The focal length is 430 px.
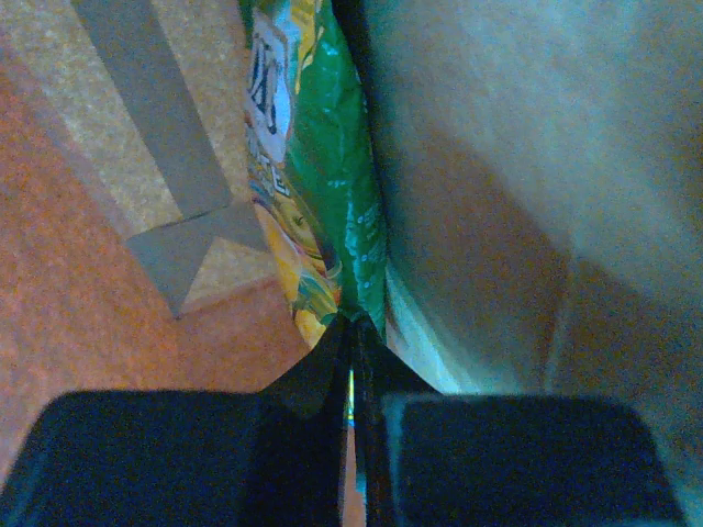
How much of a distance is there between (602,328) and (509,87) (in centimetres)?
3.9

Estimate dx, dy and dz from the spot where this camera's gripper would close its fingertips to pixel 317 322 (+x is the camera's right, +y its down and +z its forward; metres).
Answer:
(-0.014, 0.003, 0.025)

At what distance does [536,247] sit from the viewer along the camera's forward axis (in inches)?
2.83

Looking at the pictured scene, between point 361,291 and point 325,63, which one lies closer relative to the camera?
point 325,63

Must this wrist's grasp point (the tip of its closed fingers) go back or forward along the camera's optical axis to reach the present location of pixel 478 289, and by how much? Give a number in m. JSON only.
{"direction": "back", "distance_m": 0.051}

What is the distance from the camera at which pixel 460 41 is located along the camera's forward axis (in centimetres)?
7.1

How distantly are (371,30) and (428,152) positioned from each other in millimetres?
33

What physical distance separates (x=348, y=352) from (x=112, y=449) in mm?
74

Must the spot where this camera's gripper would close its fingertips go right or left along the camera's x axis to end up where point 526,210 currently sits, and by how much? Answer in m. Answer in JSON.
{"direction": "right", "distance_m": 0.029}

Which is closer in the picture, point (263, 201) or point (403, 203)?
point (403, 203)

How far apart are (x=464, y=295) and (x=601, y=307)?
0.148 ft

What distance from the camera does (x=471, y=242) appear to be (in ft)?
0.302

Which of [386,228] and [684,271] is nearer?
[684,271]

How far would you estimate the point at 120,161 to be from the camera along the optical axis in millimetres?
242

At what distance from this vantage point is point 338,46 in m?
0.101

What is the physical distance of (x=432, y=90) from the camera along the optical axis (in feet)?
0.275

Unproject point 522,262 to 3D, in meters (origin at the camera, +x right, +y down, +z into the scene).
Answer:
(0.030, -0.001, 0.078)

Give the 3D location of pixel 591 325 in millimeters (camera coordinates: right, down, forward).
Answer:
(36, 9, 66)

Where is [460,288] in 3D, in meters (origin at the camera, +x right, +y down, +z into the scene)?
(0.026, 0.005, 0.106)

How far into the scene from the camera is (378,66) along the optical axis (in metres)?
0.103

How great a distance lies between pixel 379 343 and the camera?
0.362ft

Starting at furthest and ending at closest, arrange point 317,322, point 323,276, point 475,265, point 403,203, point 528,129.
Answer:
point 317,322 > point 323,276 > point 403,203 > point 475,265 > point 528,129

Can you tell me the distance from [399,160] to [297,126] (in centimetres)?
2.9

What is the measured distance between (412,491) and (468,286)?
0.076 meters

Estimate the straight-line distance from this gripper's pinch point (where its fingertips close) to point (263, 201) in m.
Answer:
0.064

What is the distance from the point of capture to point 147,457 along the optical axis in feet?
0.102

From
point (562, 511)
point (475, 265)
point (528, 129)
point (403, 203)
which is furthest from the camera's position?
point (403, 203)
